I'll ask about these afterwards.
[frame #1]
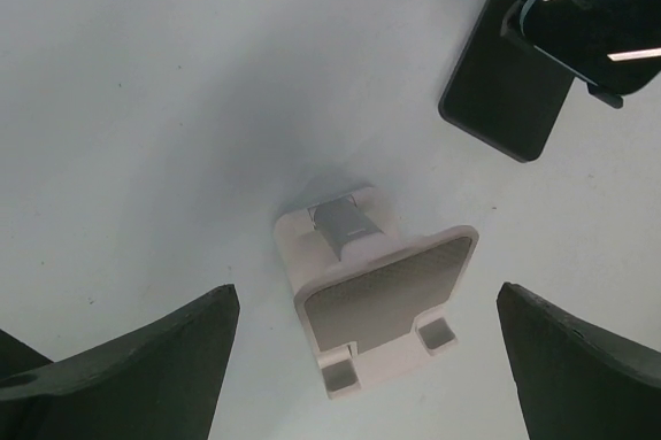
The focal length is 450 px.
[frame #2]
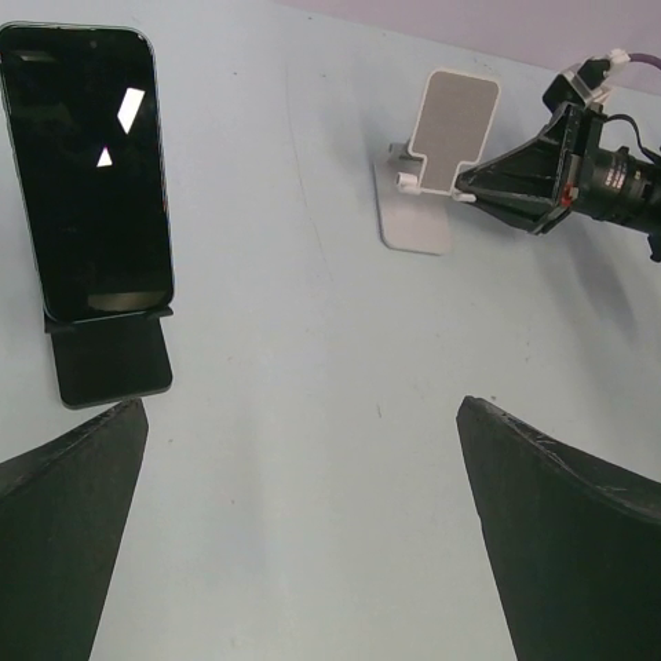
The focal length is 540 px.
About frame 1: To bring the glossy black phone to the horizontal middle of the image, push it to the left.
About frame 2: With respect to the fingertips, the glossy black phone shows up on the left side of the frame.
